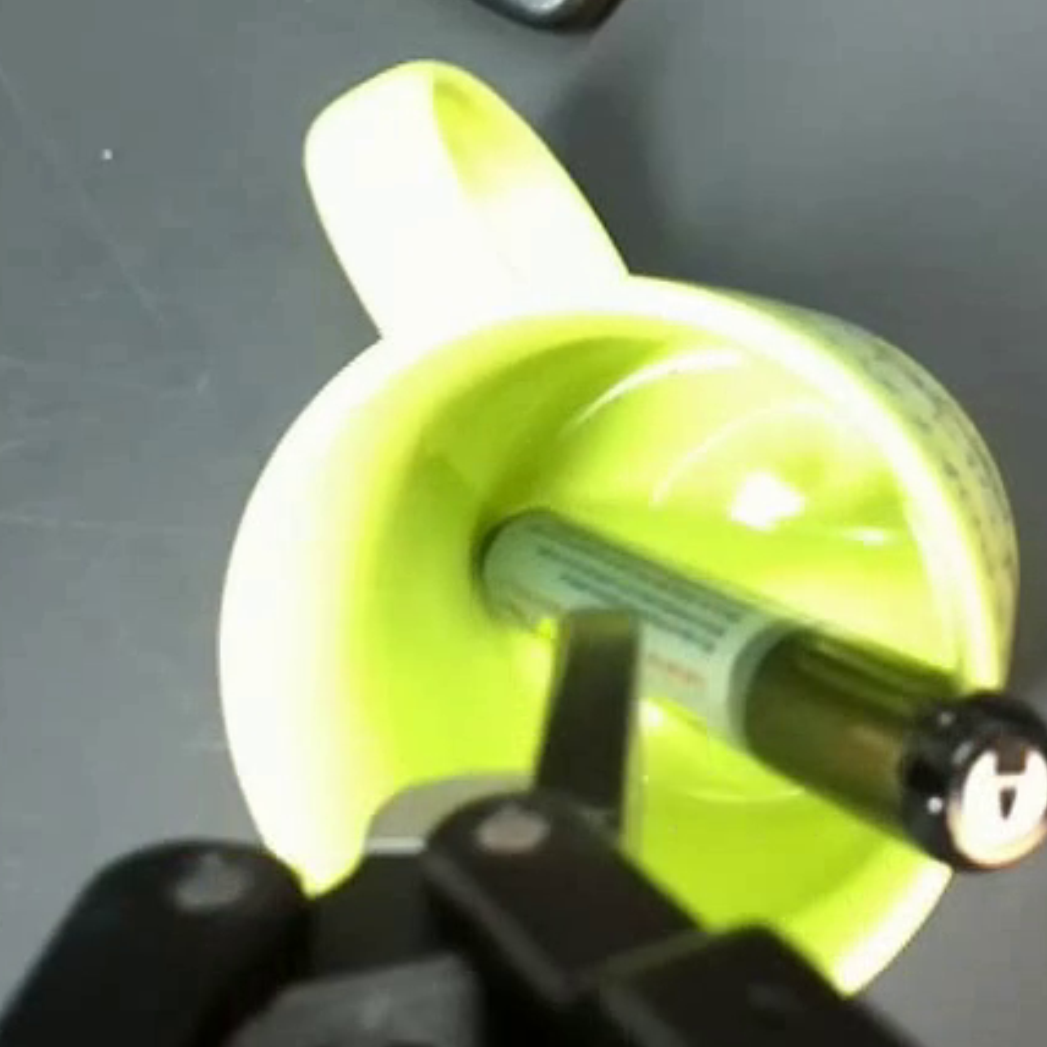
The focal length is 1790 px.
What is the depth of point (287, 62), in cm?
29.5
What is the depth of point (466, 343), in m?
0.194
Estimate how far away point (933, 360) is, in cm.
27.8
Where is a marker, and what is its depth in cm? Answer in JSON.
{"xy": [867, 737], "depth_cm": 18.4}
